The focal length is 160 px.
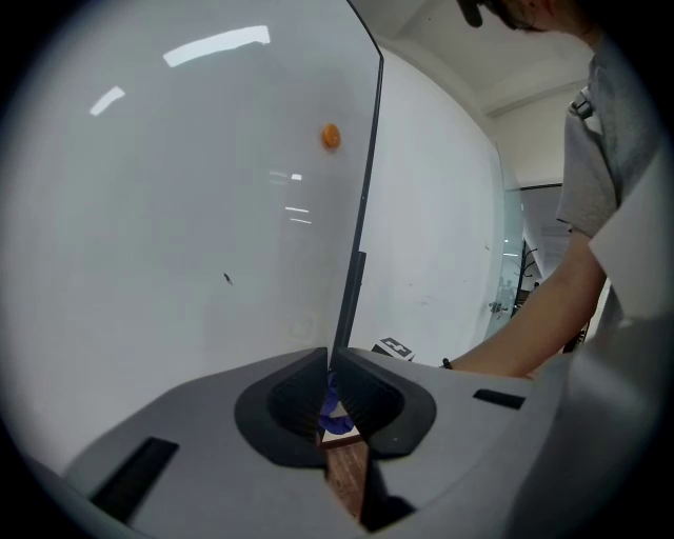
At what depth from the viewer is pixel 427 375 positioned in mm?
62

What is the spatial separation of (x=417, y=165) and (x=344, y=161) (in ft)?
2.12

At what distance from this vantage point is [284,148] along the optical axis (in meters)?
0.12

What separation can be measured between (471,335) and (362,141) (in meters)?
1.53

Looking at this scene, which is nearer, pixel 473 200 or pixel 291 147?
pixel 291 147

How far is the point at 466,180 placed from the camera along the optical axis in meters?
0.76

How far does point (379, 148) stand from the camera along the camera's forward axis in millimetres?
543

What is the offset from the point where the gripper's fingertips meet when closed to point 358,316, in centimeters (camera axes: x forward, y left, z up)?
(49.8, -7.5, -13.3)

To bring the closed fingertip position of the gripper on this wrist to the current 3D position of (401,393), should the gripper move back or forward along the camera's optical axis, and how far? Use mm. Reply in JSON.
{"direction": "back", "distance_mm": 58}

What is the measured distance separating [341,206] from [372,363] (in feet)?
0.64

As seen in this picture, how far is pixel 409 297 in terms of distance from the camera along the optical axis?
687 mm

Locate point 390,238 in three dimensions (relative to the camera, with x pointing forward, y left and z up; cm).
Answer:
(60.8, -20.9, 12.2)

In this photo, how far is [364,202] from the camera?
0.27 meters

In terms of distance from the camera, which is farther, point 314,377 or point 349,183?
point 349,183

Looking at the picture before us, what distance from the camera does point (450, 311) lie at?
2.731 feet

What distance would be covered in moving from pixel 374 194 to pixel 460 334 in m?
1.14

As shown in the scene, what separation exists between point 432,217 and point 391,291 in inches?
16.27

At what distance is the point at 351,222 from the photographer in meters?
0.25

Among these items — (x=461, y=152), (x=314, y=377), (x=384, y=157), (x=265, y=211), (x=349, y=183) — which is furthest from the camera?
(x=461, y=152)

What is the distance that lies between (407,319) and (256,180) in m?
0.78

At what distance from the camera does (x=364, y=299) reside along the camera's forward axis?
0.61m

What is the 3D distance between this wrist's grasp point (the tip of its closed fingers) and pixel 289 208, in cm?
12.6

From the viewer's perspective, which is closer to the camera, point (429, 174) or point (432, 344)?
point (429, 174)

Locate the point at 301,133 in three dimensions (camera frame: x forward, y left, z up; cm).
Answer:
(12.6, 3.5, 13.4)

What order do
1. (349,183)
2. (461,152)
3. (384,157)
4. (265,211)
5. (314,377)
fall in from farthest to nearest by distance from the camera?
(461,152) → (384,157) → (349,183) → (265,211) → (314,377)

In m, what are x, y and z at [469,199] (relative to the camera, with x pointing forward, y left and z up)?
(0.785, -0.831, 0.441)

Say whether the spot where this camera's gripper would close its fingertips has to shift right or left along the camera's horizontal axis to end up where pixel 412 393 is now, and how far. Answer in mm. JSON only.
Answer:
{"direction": "right", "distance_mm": 22}
